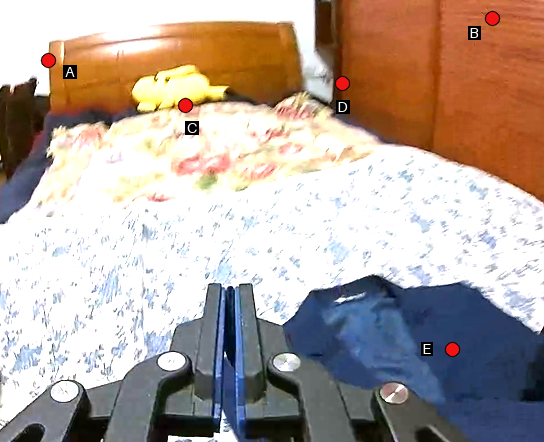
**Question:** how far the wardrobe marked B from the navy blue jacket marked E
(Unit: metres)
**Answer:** 0.97 m

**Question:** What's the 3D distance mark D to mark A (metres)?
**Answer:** 1.56 m

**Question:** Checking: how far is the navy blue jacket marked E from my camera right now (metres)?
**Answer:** 0.38 m

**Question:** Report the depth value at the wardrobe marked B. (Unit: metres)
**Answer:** 0.76 m

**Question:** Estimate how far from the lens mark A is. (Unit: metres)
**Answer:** 1.37 m

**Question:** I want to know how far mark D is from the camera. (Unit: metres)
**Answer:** 1.71 m

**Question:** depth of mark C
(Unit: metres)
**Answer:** 1.53 m

